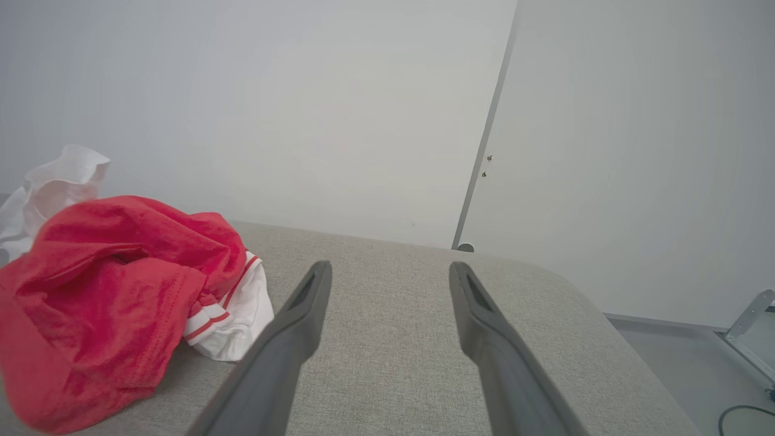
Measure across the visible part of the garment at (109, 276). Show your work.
Real size ≈ 13.0 cm
Edges: (76, 204), (158, 383)
Apparent size = √((158 - 76)² + (383 - 204)²) = 197 px
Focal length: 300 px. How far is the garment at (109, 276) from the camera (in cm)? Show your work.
Distance from the camera = focal length × real size / apparent size = 300 × 13.0 / 197 = 19.8 cm
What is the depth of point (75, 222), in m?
0.186
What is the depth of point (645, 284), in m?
0.772
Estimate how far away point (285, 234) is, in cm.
45.2
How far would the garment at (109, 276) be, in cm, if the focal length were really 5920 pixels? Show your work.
Distance from the camera = focal length × real size / apparent size = 5920 × 13.0 / 197 = 390.7 cm
